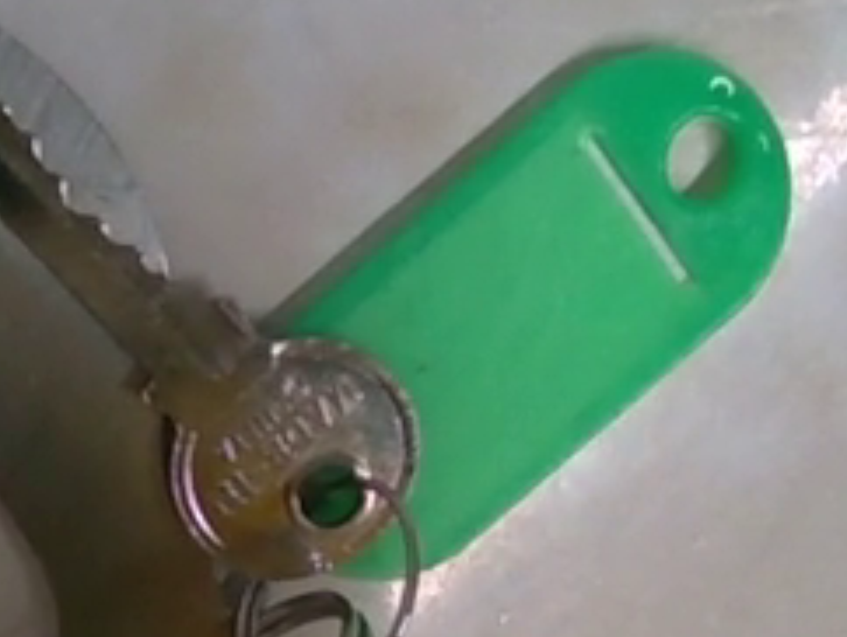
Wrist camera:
[request] What's the biggest dimension of the green tag (m)? Digits only.
[reply] 0.035
[request] From this photo, how wide is the green tag (m)? Digits only.
[reply] 0.023
[request] For this image, determine the depth of the key seen at (295, 432). I need it in m. Digits only.
[reply] 0.101
[request] Compute the norm of the vector from the green tag seen at (575, 253) to the key seen at (295, 432). I need it in m. Digits only.
[reply] 0.025
